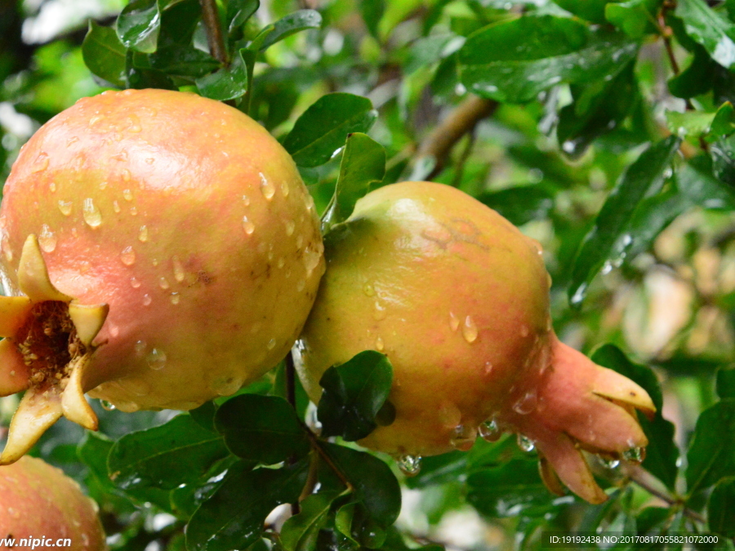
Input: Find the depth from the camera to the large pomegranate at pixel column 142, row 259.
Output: about 27.5 cm
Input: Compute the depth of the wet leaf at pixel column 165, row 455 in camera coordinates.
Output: about 34.3 cm
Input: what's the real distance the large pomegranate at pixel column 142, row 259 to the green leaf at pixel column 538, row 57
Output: about 16.2 cm
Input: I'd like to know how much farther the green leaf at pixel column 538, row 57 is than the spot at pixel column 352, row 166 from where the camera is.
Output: about 5.4 cm
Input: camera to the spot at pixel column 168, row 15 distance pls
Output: about 32.8 cm
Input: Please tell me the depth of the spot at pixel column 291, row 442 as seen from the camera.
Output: about 33.1 cm
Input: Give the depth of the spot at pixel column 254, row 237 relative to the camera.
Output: about 28.4 cm
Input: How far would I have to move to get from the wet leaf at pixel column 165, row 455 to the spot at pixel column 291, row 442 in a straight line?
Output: about 3.9 cm
